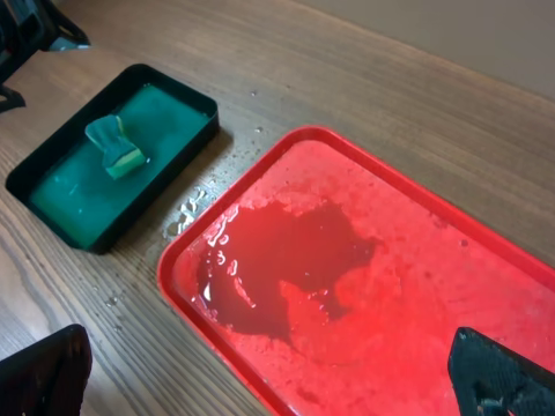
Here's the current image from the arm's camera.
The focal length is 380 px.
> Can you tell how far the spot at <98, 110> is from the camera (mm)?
Around 560 mm.
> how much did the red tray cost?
can't tell from the photo
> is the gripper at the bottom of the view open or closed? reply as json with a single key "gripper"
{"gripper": "open"}
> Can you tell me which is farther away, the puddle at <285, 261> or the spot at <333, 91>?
The spot at <333, 91>.
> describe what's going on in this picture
a red tray with liquid pooled in it sits on a wood-grain surface, with some drops splashed beside it. next to it is a black-rimmed tray with a green inside, holding a green and yellowish sponge. dark gripper fingers show at the bottom corners, and part of another dark device is at the top left.
